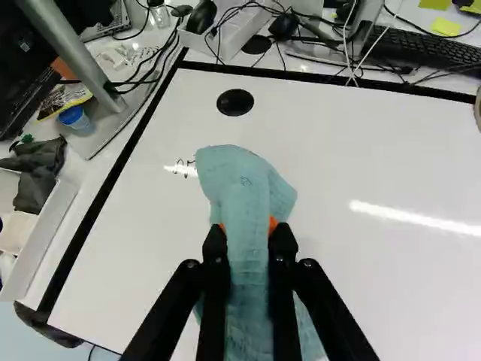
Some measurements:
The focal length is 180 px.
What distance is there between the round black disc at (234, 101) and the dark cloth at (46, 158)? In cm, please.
49.2 cm
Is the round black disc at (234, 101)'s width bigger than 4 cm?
Yes
